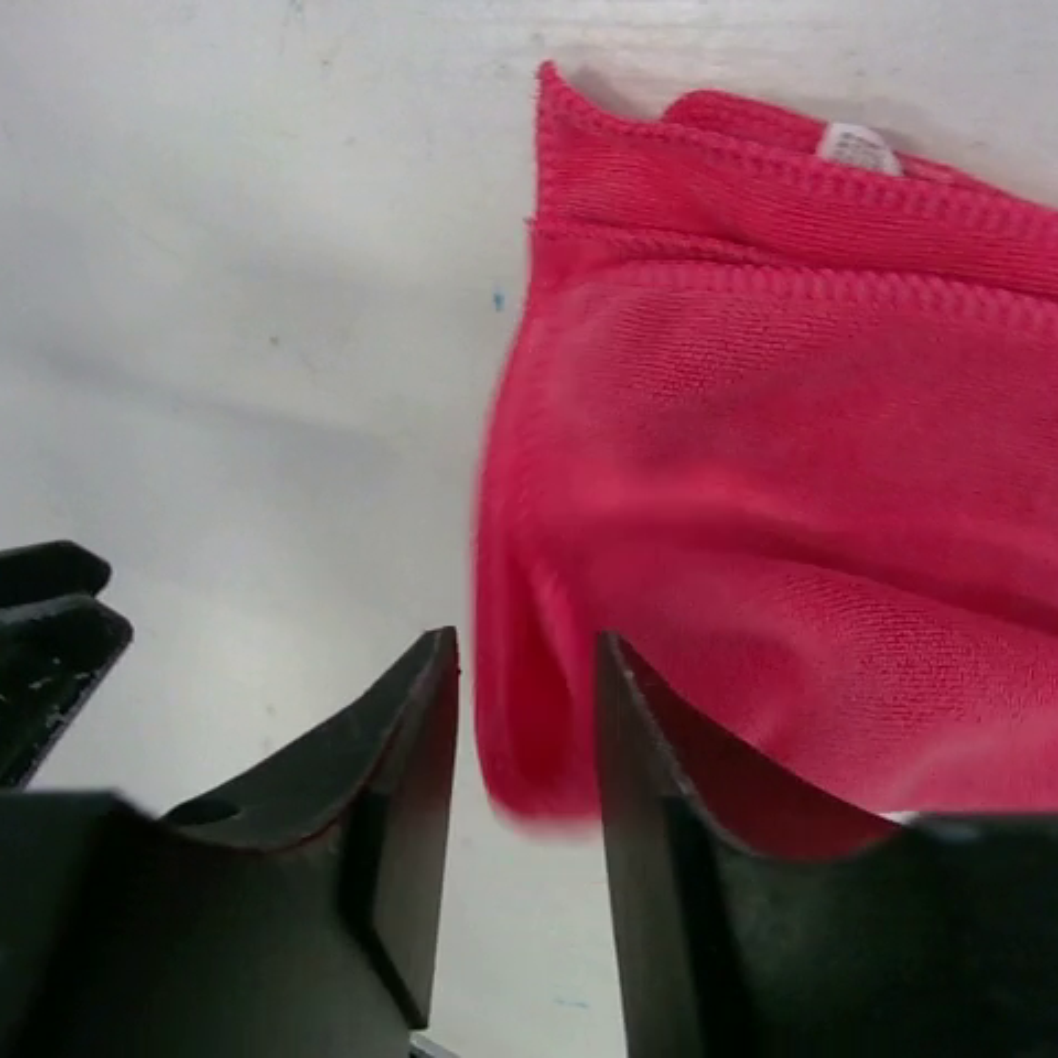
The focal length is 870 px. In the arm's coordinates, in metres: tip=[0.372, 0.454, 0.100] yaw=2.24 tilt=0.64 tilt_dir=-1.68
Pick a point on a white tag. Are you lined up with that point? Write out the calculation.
White tag: pixel (854, 144)
Going straight down, the gripper lands at: (656, 515)
Error right in the image: about 0.031 m
Error up in the image: about 0.078 m
Image right, in the arm's axes = (cos(yaw), sin(yaw)) = (cos(2.24), sin(2.24)) = (-0.620, 0.784)
Image up, in the arm's axes = (-sin(yaw), cos(yaw)) = (-0.784, -0.620)
Move = error right * image right + error up * image up = 0.031 * (-0.620, 0.784) + 0.078 * (-0.784, -0.620) = (-0.080, -0.024) m
Goal = tip + move = (0.372, 0.454) + (-0.080, -0.024) = (0.292, 0.430) m
Distance to move = sqrt((-0.080)^2 + (-0.024)^2) = 0.084 m
Lined up (within 0.02 m)? 0.084 >= 0.02, so no
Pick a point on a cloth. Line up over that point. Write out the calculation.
Cloth: pixel (858, 439)
Going straight down, the gripper lands at: (656, 515)
Error right in the image: about 0.041 m
Error up in the image: about 0.024 m
Image right, in the arm's axes = (cos(yaw), sin(yaw)) = (cos(2.24), sin(2.24)) = (-0.620, 0.784)
Image up, in the arm's axes = (-sin(yaw), cos(yaw)) = (-0.784, -0.620)
Move = error right * image right + error up * image up = 0.041 * (-0.620, 0.784) + 0.024 * (-0.784, -0.620) = (-0.044, 0.017) m
Goal = tip + move = (0.372, 0.454) + (-0.044, 0.017) = (0.328, 0.471) m
Distance to move = sqrt((-0.044)^2 + 0.017^2) = 0.047 m
Lined up before moving (within 0.02 m)? 0.047 >= 0.02, so no
